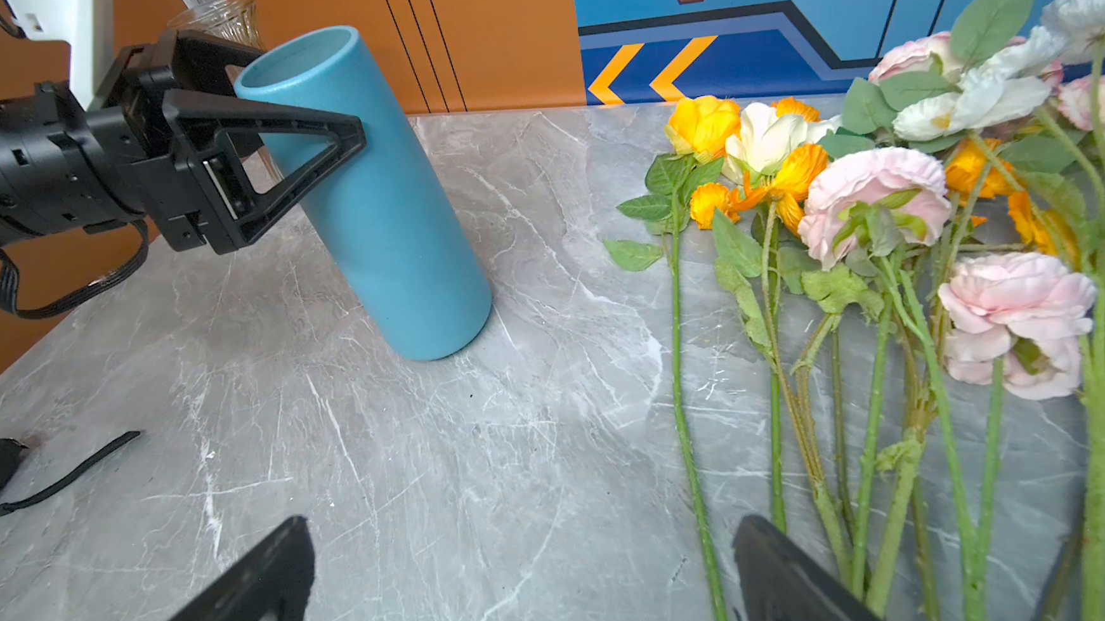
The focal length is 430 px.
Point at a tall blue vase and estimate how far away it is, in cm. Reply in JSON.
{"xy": [379, 211], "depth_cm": 26.1}
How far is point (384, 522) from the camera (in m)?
0.284
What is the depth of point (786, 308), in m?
0.310
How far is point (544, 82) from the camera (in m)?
0.610
